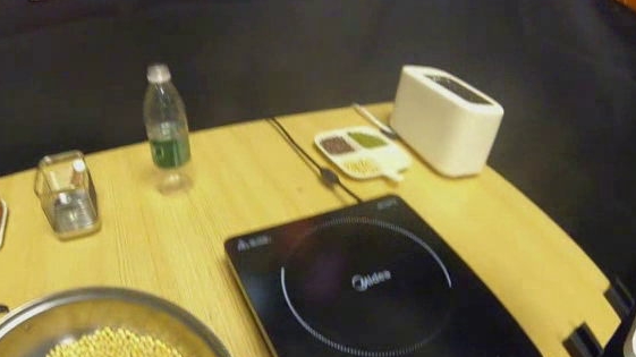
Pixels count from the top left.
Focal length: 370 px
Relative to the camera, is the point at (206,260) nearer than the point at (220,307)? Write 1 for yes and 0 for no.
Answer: 0
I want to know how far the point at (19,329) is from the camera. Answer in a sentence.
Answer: It's about 20.0 cm away.
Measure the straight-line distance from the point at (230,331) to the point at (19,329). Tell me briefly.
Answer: Best guess: 20.0 cm.
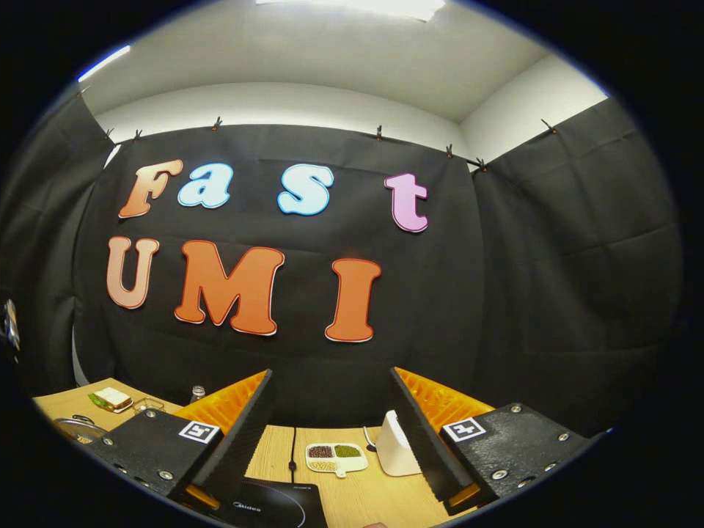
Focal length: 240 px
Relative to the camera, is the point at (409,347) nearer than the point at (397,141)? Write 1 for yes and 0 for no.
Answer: 1
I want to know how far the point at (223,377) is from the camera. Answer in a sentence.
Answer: It's about 59.7 cm away.
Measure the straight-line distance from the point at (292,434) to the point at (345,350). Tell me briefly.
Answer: Best guess: 36.4 cm.
